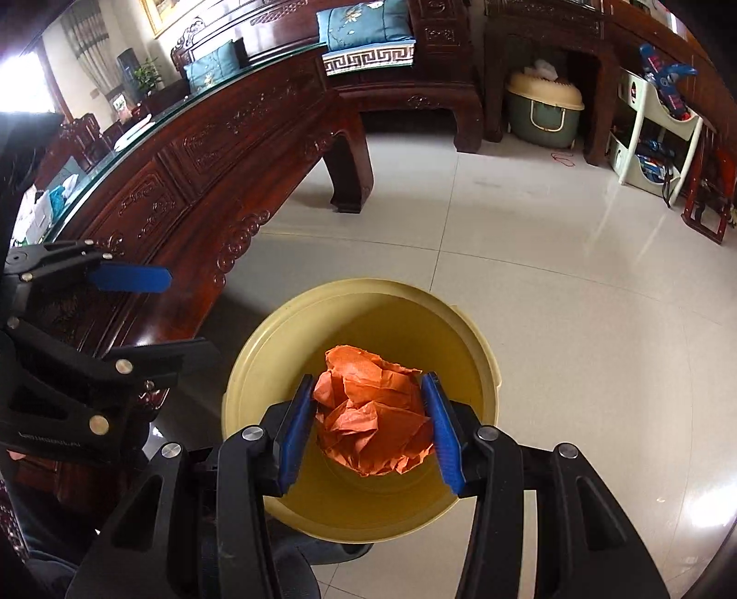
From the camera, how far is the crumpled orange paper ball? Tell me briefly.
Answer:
Estimated at 86 millimetres.
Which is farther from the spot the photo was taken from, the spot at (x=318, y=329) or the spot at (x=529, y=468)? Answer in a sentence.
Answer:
I'd go with the spot at (x=318, y=329).
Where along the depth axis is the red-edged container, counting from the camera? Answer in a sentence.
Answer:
I can't see the red-edged container here.
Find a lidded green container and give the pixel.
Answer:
(x=544, y=110)
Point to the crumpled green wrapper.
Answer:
I don't see a crumpled green wrapper.
